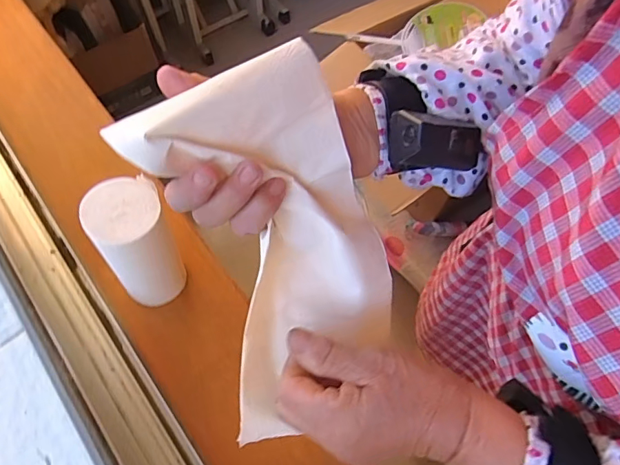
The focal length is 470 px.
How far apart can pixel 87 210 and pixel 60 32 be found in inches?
52.38

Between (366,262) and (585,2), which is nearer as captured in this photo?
(585,2)

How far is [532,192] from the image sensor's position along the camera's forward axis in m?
0.279

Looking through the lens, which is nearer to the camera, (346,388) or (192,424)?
(346,388)

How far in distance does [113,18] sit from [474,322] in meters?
1.504

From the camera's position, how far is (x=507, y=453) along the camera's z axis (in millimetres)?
268

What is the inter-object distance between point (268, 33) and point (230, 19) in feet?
0.566

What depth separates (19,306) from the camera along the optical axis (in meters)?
0.396

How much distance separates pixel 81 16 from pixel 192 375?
1.431 metres

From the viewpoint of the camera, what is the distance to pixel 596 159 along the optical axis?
236mm

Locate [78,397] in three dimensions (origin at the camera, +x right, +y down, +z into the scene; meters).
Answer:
(-0.180, 0.128, 0.362)

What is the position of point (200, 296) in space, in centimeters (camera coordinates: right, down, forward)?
(-11.1, 6.5, 47.1)

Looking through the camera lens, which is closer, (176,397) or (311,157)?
(311,157)

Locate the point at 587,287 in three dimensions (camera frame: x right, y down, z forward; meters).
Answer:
(0.143, 0.029, 0.240)

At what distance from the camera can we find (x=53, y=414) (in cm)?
43.7

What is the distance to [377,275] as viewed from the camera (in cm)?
32.7

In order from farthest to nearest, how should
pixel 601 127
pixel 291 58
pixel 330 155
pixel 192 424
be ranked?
pixel 192 424
pixel 330 155
pixel 291 58
pixel 601 127

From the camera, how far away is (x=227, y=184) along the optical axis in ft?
0.885

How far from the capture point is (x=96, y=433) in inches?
13.91

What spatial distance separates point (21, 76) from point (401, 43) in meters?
0.704

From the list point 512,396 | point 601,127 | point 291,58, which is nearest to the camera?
point 601,127

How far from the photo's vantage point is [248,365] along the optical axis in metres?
0.331

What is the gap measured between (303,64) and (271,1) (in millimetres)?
1827
